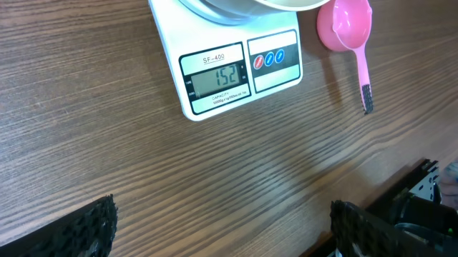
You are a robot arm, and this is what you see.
Q1. how far left-right is the scale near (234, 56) relative to the hand
Answer in centimeters.
A1. right 0.5 centimetres

Q2. Could you work out the full three-part move from my fingertips to the scoop near (344, 23)? Answer in centimeters.
A2. right 15.1 centimetres; up 6.4 centimetres; forward 26.4 centimetres

Q3. Would the hand remain short of the scale following a 7 centimetres forward move along its axis? Yes or no?
A3. yes

Q4. Vertically, in the tool's frame, how far is it from the tool tip's line to the scale? Answer in centimeters.
A4. up 3.7 centimetres

